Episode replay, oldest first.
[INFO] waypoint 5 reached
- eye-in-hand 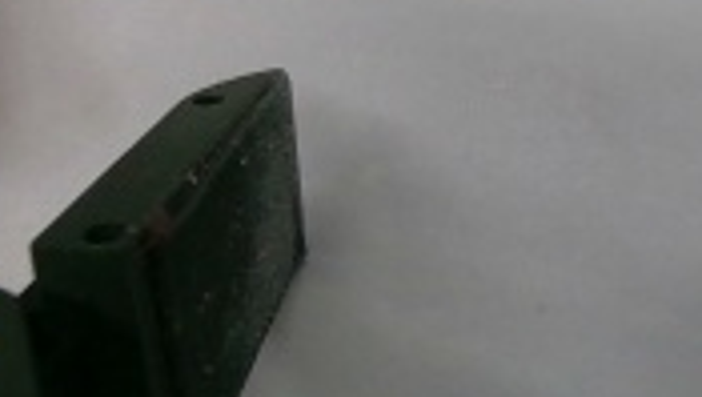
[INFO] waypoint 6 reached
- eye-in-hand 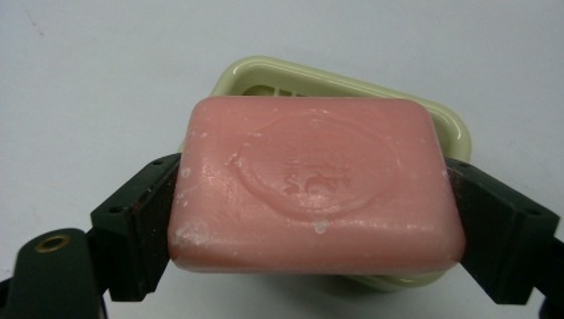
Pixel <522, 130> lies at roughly 163 mm from the camera.
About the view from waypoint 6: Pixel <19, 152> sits 172 mm from the camera.
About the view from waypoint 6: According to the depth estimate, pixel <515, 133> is 162 mm from the camera.
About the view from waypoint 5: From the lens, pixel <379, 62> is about 116 mm away.
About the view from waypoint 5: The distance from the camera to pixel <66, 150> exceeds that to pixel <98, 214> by 50 mm.
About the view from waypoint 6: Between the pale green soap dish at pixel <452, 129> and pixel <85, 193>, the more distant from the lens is pixel <85, 193>.
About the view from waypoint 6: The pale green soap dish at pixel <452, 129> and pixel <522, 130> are 68 mm apart.
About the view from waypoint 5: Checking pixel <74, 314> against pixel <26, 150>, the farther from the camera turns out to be pixel <26, 150>.
